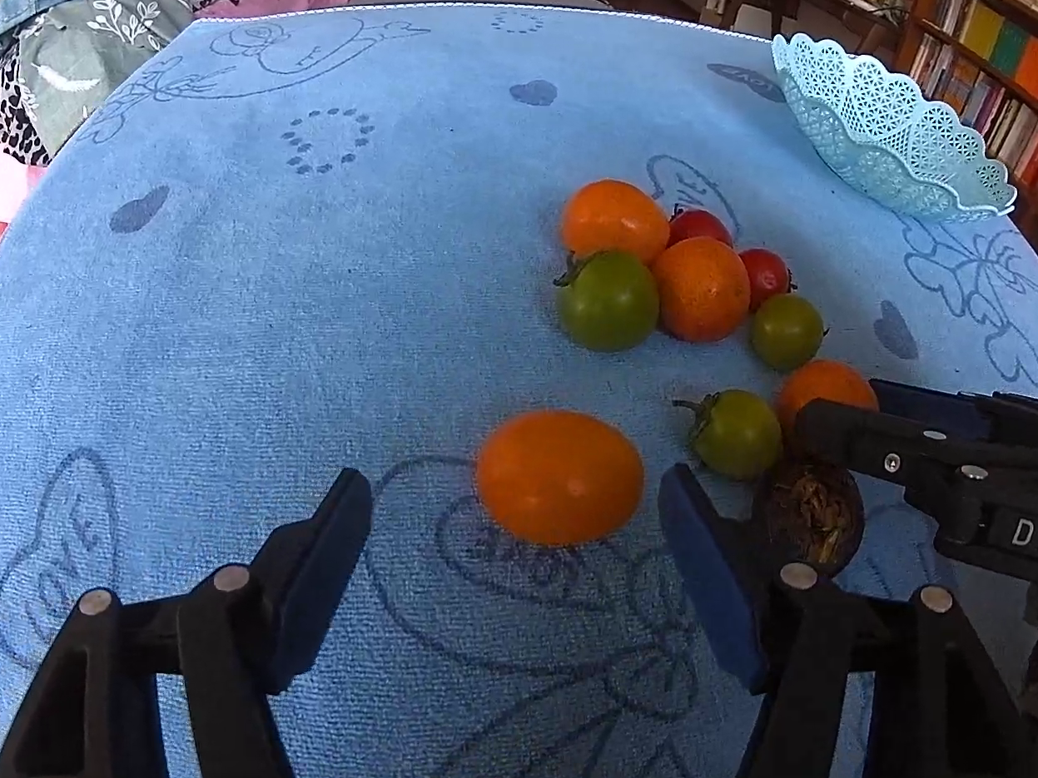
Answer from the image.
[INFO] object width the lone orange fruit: 5 centimeters
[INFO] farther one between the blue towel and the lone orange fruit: the blue towel
